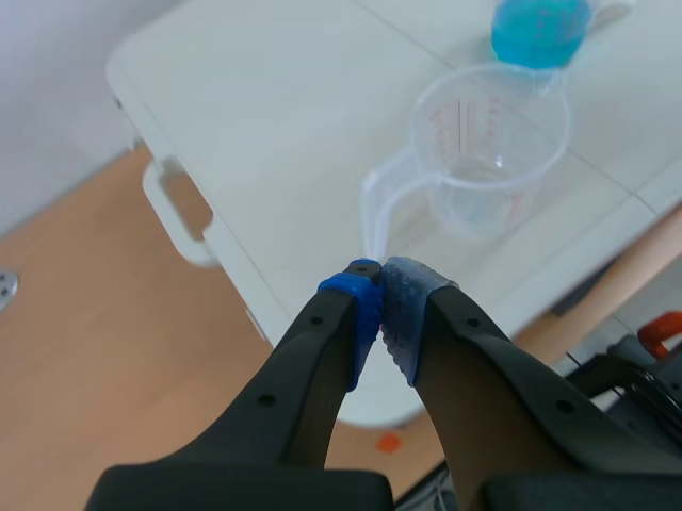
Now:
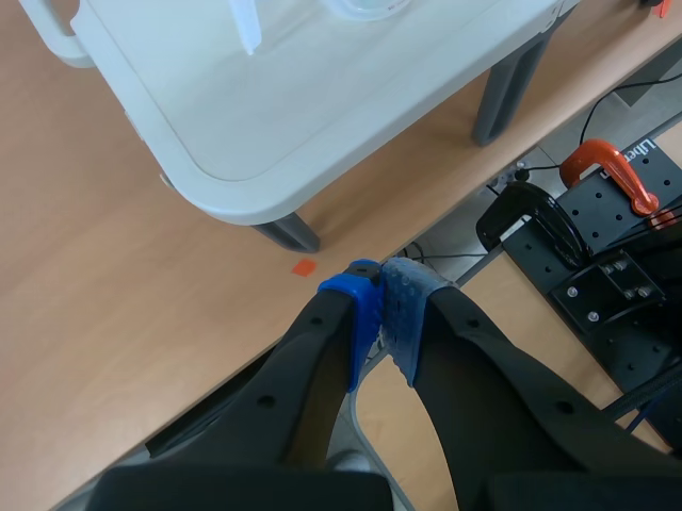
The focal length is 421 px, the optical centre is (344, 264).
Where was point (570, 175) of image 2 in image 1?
[651, 341]
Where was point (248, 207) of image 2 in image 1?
[379, 416]
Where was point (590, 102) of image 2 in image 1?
[660, 271]
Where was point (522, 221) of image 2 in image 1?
[616, 394]
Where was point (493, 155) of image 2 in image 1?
[573, 325]
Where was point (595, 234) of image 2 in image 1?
out of view
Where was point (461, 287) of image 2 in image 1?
hidden
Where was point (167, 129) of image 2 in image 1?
hidden
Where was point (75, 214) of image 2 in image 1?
[150, 381]
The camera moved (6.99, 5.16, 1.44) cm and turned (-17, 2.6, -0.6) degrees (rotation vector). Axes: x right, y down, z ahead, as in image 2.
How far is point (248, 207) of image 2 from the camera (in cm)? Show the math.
Same point in image 1: (379, 416)
Lens distortion: small
Corrected for the turn = (379, 416) rotated by (17, -2.6, 0.6) degrees = (357, 285)
Parallax in x = 357 - 248 = 109 px
Pixels from centre = 357 - 344 = 13 px
Depth = (focal length · move right - pixels from centre · move ahead) / parallax = (421 · 6.99 - 13 · 1.44) / 109 = (2942.79 - 18.72) / 109 = 2924.07 / 109 = 26.8 cm
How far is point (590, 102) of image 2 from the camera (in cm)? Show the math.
Same point in image 1: (660, 271)
Lens distortion: small
Corrected for the turn = (660, 271) rotated by (17, -2.6, 0.6) degrees = (643, 148)
Parallax in x = 643 - 590 = 53 px
Pixels from centre = 643 - 344 = 299 px
Depth = (focal length · move right - pixels from centre · move ahead) / parallax = (421 · 6.99 - 299 · 1.44) / 53 = (2942.79 - 430.56) / 53 = 2512.23 / 53 = 47.4 cm
